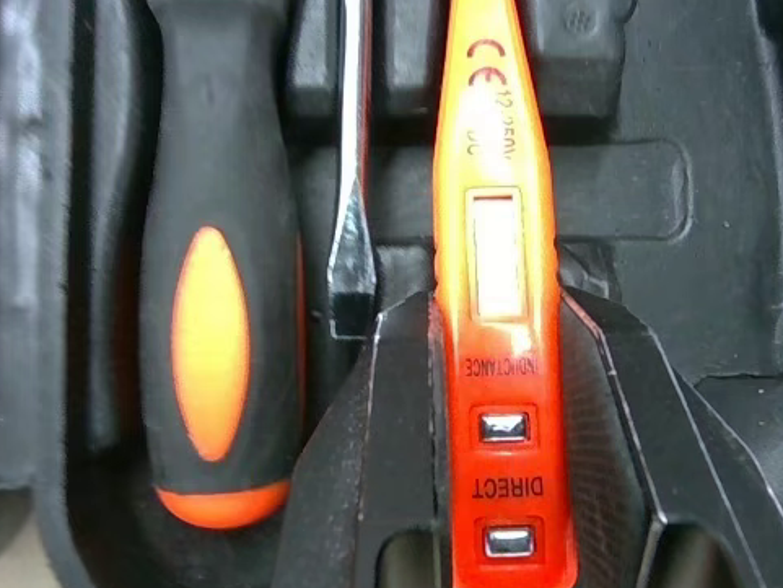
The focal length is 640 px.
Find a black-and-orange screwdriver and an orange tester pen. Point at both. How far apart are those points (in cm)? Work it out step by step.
Black-and-orange screwdriver: pixel (214, 303), depth ≈ 9.5 cm
Orange tester pen: pixel (495, 230), depth ≈ 9.2 cm
Gap in the image plane ≈ 4.3 cm
Depth gap = 9.5 - 9.2 = 0.3 cm
Distance = √(gap in the image plane² + depth gap²) = √(4.3² + 0.3²) = 4.3 cm
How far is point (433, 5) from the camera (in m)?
0.11
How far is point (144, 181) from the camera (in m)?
0.11
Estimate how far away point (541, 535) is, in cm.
8.7
